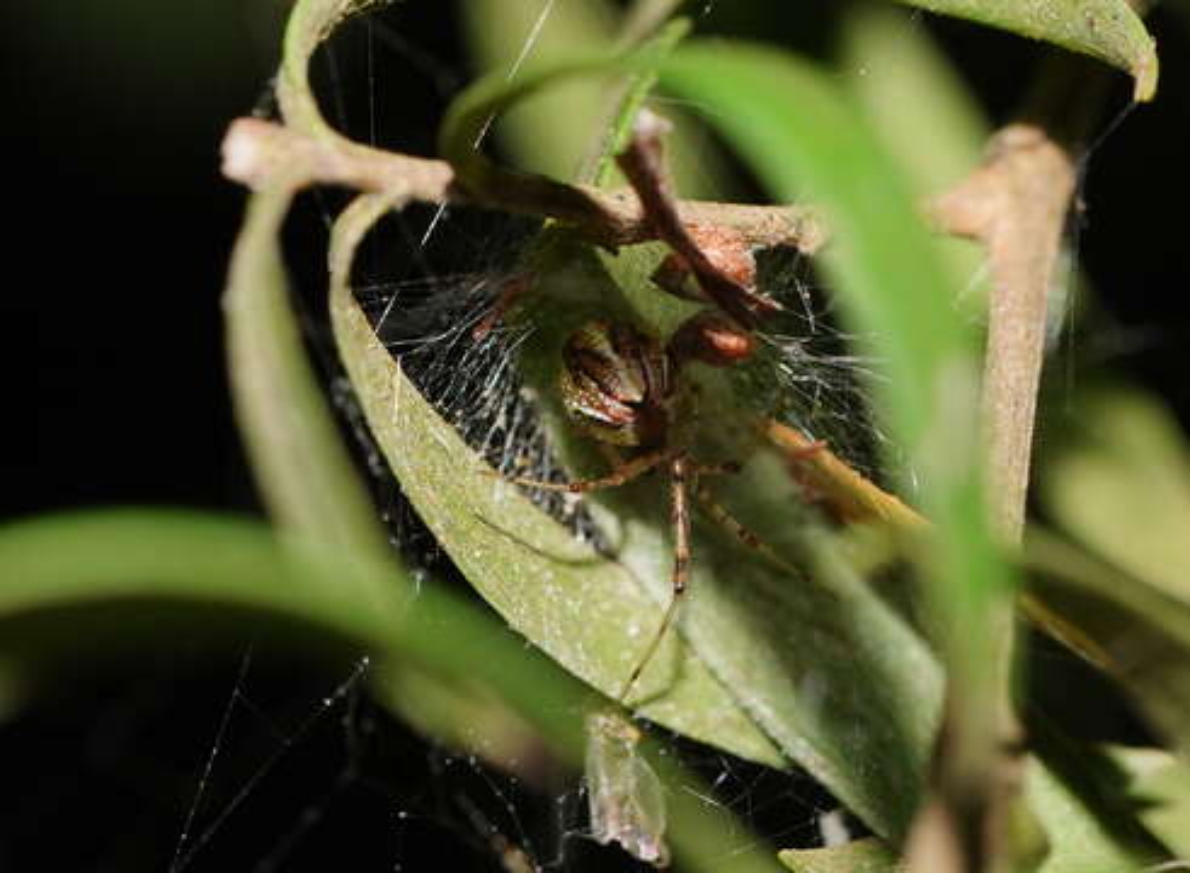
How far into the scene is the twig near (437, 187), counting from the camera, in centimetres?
Somewhere near 5.8 centimetres.
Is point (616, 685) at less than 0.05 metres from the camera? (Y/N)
N
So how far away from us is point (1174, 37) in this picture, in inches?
Approximately 3.3 inches.
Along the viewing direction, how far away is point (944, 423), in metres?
Somewhere near 0.042 metres.
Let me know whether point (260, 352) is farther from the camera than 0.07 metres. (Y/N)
N
